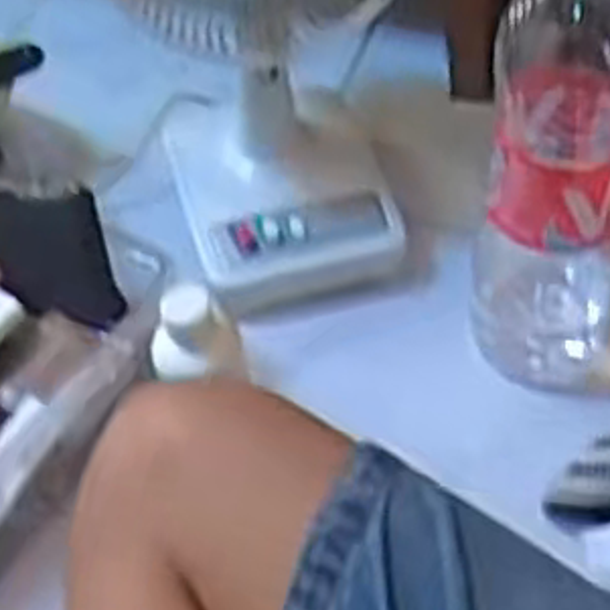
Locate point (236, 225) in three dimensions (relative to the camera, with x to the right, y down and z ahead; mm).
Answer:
(-46, -53, 843)

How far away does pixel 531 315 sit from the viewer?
0.812 metres

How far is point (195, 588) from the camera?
0.547 metres

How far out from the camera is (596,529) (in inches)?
27.60

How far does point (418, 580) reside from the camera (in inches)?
20.48

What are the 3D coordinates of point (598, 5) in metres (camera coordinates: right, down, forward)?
(0.152, -0.155, 0.653)

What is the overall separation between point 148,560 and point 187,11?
339 mm

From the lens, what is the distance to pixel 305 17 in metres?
0.782

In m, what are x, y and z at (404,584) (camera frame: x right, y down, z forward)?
(0.039, 0.110, 0.521)

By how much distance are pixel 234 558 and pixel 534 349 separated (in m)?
0.325

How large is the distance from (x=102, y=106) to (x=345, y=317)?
0.327 metres

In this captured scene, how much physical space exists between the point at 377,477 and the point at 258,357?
320 millimetres

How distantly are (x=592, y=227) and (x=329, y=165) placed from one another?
0.854 ft

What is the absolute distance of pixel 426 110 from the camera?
95.5cm

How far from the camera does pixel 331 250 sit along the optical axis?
836 millimetres

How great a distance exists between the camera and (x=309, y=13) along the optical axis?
2.553ft

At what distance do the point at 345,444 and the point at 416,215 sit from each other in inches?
15.37

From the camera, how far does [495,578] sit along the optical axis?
524mm
